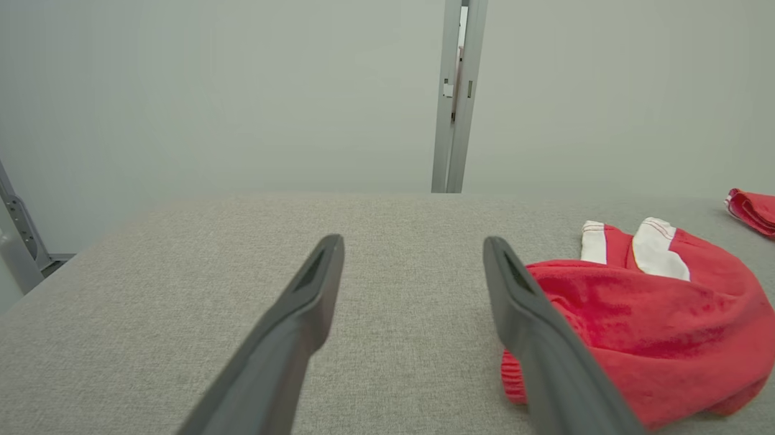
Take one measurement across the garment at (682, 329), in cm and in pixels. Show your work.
Actual span ≈ 20.9 cm
Edge pixels: (603, 224), (741, 407)
Span in pixels = √((741 − 603)² + (407 − 224)²) = 229 px
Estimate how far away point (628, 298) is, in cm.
22.1
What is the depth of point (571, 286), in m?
0.23
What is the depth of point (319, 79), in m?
0.73
